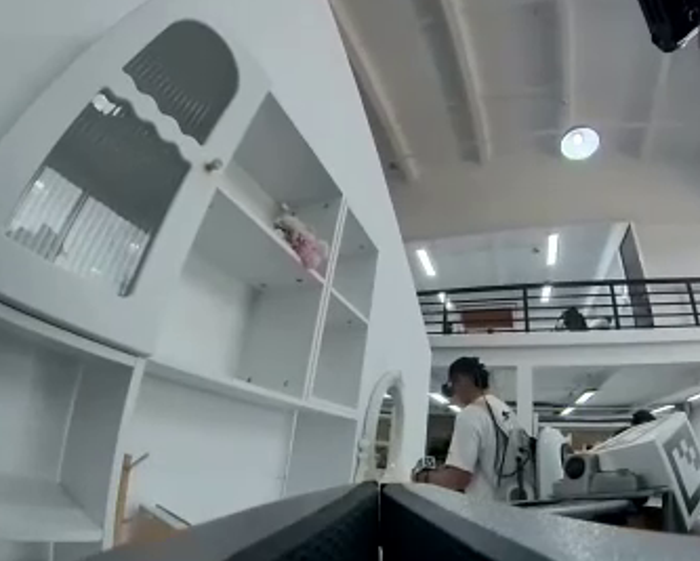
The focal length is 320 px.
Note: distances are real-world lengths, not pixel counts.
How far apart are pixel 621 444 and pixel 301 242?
694 millimetres

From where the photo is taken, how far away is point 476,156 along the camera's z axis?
5.78 metres

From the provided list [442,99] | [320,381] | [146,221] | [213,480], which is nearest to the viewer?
[146,221]

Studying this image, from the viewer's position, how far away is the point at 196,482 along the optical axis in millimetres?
634

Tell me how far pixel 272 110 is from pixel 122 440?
2.463 feet

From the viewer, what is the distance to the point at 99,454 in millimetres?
337

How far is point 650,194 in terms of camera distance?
4.38m

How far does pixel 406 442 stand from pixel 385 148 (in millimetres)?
5467

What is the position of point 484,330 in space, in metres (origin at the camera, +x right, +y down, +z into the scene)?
(2.154, 0.773, 4.758)

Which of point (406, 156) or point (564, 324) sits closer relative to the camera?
point (564, 324)

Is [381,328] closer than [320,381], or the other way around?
[320,381]

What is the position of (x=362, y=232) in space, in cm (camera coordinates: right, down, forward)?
(4.3, -16.9, 110.8)

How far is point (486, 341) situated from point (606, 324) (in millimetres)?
2034

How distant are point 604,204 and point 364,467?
6.05 metres

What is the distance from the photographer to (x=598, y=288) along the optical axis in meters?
4.20

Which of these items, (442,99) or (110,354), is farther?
(442,99)

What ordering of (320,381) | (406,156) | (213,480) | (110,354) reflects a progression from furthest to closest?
(406,156) → (320,381) → (213,480) → (110,354)

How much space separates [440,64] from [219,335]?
542.6cm

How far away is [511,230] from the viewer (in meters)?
5.46

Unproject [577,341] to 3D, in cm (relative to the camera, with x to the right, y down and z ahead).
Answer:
(319.6, 77.4, 378.5)

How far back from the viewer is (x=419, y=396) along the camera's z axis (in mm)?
2371

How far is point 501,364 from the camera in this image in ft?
13.48

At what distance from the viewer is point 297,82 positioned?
125.9 centimetres
